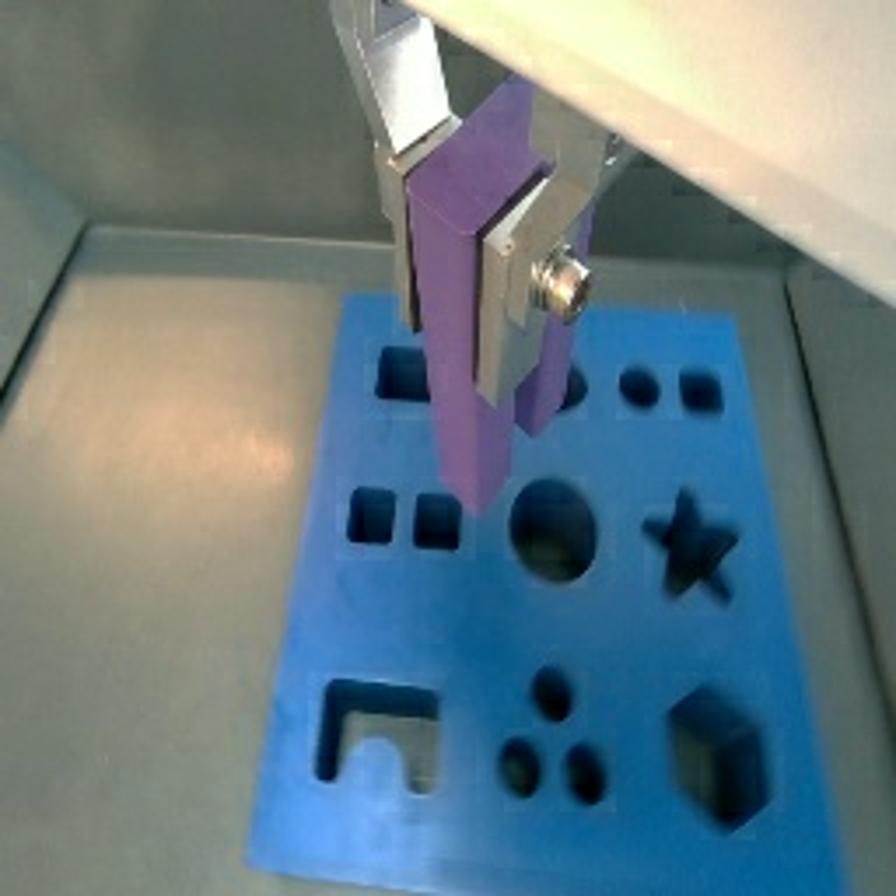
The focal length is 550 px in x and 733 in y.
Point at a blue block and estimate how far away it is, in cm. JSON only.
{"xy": [596, 677], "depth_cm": 23.8}
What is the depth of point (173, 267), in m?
0.416
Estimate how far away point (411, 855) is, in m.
0.213
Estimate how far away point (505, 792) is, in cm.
22.1
